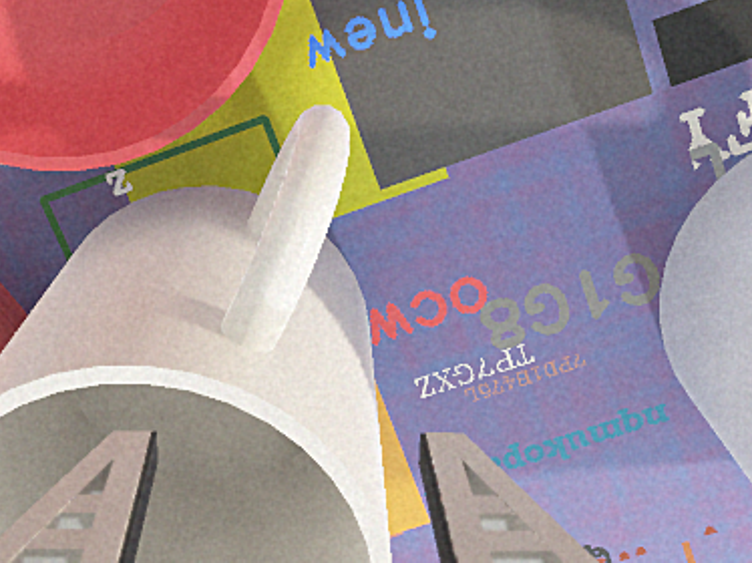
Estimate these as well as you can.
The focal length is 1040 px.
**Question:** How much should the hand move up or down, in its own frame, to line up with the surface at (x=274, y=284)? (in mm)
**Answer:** 4 mm up

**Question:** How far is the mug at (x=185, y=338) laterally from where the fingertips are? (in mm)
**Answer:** 17 mm to the left

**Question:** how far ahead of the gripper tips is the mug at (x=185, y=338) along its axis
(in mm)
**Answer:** 43 mm

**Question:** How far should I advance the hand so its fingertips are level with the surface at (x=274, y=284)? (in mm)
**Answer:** 44 mm

